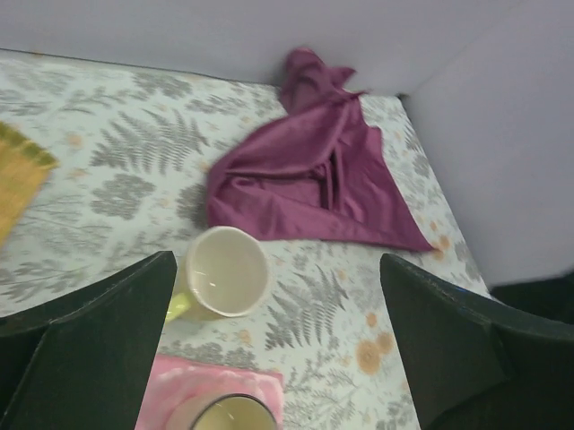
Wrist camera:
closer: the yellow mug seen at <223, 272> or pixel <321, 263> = yellow mug seen at <223, 272>
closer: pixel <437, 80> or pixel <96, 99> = pixel <96, 99>
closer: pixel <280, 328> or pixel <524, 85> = pixel <280, 328>
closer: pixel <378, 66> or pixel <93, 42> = pixel <93, 42>
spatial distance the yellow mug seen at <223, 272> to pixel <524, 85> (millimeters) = 668
